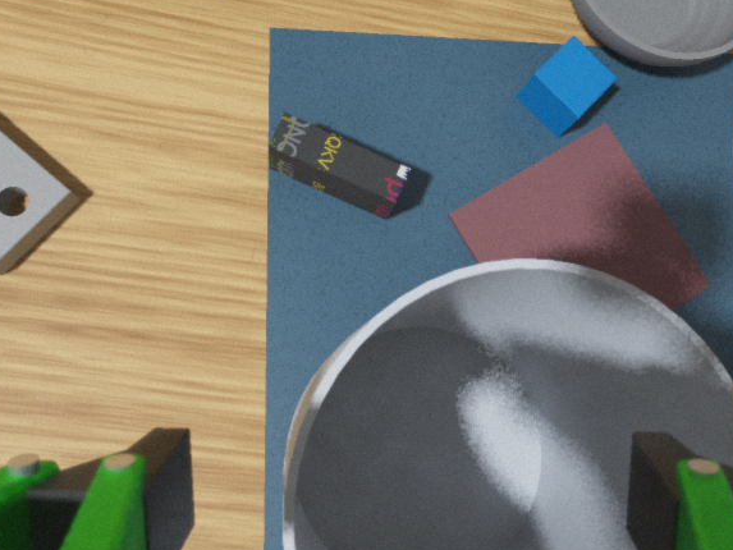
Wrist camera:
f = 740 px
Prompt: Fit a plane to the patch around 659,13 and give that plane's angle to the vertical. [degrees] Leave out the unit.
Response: 90

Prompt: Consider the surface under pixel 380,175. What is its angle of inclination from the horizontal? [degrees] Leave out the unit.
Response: 0

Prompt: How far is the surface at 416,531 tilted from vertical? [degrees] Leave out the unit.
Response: 90

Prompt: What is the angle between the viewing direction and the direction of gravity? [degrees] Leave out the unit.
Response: 11

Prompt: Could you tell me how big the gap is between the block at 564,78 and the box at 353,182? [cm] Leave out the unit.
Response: 7.7

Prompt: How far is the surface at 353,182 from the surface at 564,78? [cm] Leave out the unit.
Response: 11.2

